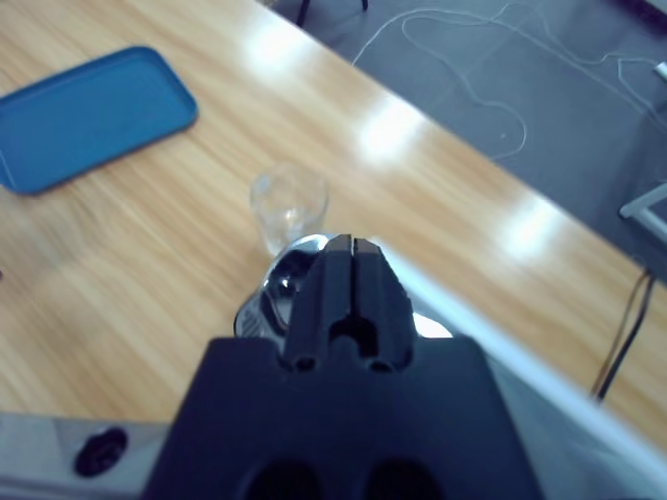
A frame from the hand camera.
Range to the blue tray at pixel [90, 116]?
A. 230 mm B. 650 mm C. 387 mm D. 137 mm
C
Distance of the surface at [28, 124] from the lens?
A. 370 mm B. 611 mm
A
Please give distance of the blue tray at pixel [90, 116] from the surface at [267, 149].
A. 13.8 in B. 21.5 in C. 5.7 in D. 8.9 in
D
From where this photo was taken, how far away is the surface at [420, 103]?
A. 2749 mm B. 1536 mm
B
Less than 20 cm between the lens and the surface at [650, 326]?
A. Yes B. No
B
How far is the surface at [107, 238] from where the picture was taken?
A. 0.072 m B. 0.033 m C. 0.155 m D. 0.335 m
D
